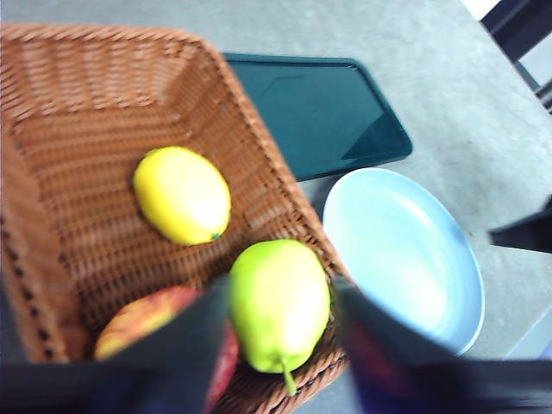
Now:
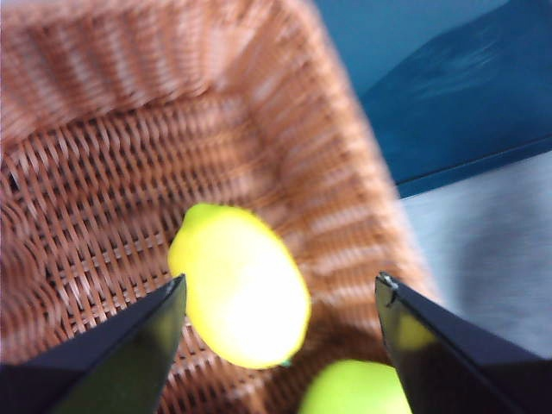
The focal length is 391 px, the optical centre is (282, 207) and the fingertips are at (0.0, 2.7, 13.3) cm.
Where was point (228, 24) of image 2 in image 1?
[169, 55]
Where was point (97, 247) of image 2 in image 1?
[78, 187]
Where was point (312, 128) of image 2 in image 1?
[226, 117]
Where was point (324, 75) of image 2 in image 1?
[231, 83]
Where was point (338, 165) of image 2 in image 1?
[244, 133]
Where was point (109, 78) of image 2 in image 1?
[87, 83]
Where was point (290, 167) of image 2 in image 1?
[213, 146]
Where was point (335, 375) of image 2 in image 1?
[254, 247]
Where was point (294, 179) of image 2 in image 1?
[216, 153]
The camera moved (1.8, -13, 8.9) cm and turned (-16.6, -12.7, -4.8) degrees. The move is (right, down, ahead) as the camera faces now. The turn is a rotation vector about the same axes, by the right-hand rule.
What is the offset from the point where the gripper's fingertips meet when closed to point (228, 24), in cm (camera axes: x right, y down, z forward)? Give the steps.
Match in image 1: (169, 55)
Lens distortion: small
With the camera's turn undone = (169, 55) rotated by (16.6, 12.7, 4.8) degrees = (267, -94)
Shift in y = -94 − 24 = -118 px
Pixels from centre = -94 − 207 = -301 px
Depth = (focal length × move down − pixels from centre × move ahead) / shift = (391 × (-13) − (-301) × 8.9) / (-118) = (-5083 − (-2678.9)) / (-118) = -2404.1 / (-118) = 20.4 cm
Right of the camera = (x − centre x) × depth / focal length = (228 − 282) × 20.4 / 391 = -2.8 cm
Down from the camera = (y − centre y) × depth / focal length = (24 − 207) × 20.4 / 391 = -9.5 cm
Offset = (right, down, depth) − fingertips = (-2.8, -9.5, 20.4) − (0.0, 2.7, 13.3) = (-2.8, -12.2, 7.1) cm
Is that point where the fingertips would close? no
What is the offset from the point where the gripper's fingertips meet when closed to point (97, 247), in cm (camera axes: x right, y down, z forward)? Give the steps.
Match in image 1: (78, 187)
Lens distortion: small
With the camera's turn undone = (78, 187) rotated by (16.6, 12.7, 4.8) degrees = (177, 61)
Shift in y = 61 − 247 = -186 px
Pixels from centre = 61 − 207 = -146 px
Depth = (focal length × move down − pixels from centre × move ahead) / shift = (391 × (-13) − (-146) × 8.9) / (-186) = (-5083 − (-1299.4)) / (-186) = -3783.6 / (-186) = 20.3 cm
Right of the camera = (x − centre x) × depth / focal length = (97 − 282) × 20.3 / 391 = -9.6 cm
Down from the camera = (y − centre y) × depth / focal length = (247 − 207) × 20.3 / 391 = 2.1 cm
Offset = (right, down, depth) − fingertips = (-9.6, 2.1, 20.3) − (0.0, 2.7, 13.3) = (-9.6, -0.6, 7.0) cm
Is that point where the fingertips would close? no
